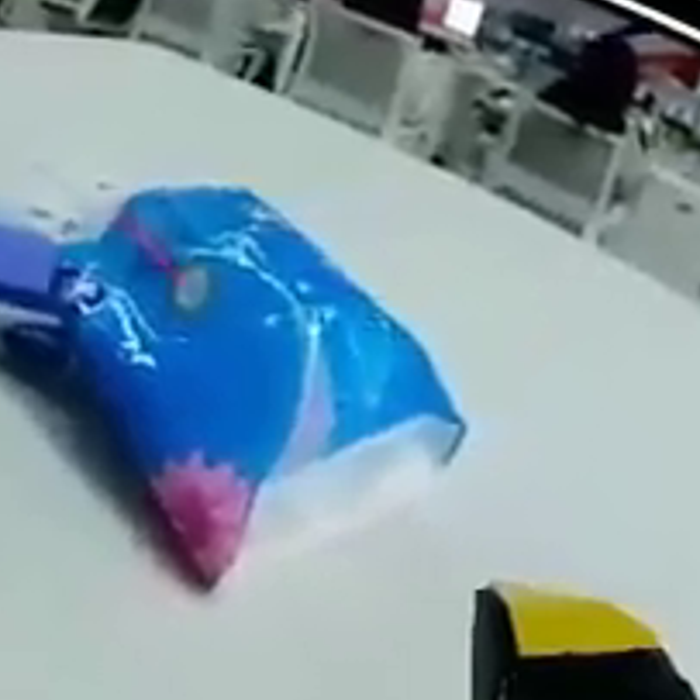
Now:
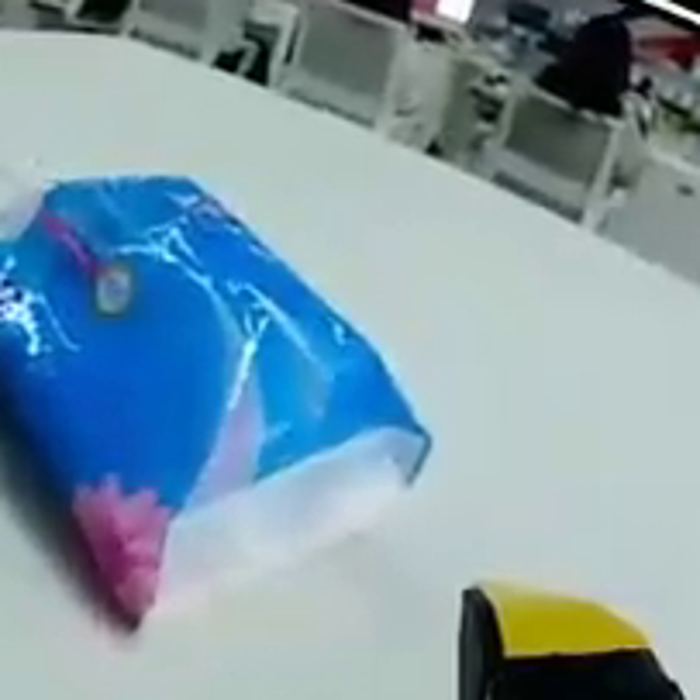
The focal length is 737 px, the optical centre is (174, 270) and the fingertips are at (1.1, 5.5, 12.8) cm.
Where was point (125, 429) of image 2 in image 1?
[207, 412]
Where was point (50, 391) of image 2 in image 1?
[133, 378]
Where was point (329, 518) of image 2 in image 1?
[379, 496]
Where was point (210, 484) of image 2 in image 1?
[291, 457]
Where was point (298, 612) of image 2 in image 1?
[353, 579]
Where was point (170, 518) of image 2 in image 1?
[253, 489]
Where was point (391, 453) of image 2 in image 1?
[427, 439]
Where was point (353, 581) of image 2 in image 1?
[399, 552]
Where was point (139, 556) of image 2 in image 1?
[221, 523]
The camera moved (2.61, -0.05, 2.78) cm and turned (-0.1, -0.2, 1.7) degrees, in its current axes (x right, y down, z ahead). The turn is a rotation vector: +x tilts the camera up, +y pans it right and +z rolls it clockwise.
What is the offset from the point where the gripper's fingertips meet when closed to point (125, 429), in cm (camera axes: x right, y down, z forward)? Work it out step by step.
Same point in image 1: (207, 412)
Lens distortion: small
Without the rotation = (207, 412) rotated by (0.1, 0.2, -1.7) degrees = (214, 410)
Parallax in x = 214 - 125 = 89 px
Pixels from centre = 214 - 174 = 40 px
Depth = (focal length · move right - pixels from centre · move ahead) / parallax = (737 · 2.61 - 40 · 2.78) / 89 = (1923.57 - 111.2) / 89 = 1812.37 / 89 = 20.4 cm
Right of the camera = (x - centre x) · depth / focal length = (125 - 174) · 20.4 / 737 = -1.4 cm
Down from the camera = (y - centre y) · depth / focal length = (429 - 270) · 20.4 / 737 = 4.4 cm
From the fingertips = (right, down, depth) - fingertips = (-1.4, 4.4, 20.4) - (1.1, 5.5, 12.8) = (-2.5, -1.1, 7.6) cm
Between the fingers? no
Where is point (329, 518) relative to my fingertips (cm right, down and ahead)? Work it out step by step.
Same point in image 1: (379, 496)
Lens distortion: too large to triangulate
Depth by eye ≈ 21.4 cm
Right of the camera ≈ 4.8 cm
Down from the camera ≈ 7.7 cm
From the fingertips = (right, down, depth) - fingertips = (4.8, 7.7, 21.4) - (1.1, 5.5, 12.8) = (3.7, 2.2, 8.6) cm
Between the fingers? no
